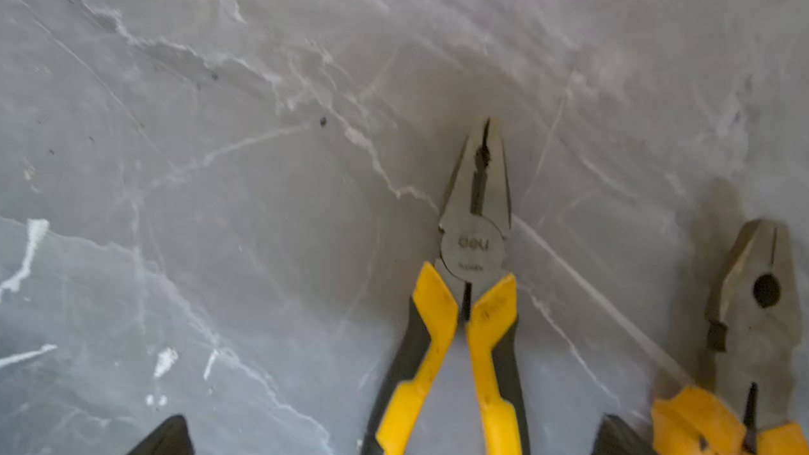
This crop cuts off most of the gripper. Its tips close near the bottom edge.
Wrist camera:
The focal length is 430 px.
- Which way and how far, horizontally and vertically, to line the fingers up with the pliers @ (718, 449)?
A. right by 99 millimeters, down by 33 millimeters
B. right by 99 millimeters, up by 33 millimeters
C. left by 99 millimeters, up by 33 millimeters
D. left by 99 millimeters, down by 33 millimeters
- A. right by 99 millimeters, down by 33 millimeters
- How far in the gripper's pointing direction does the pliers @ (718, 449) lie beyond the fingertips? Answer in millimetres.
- 21 millimeters
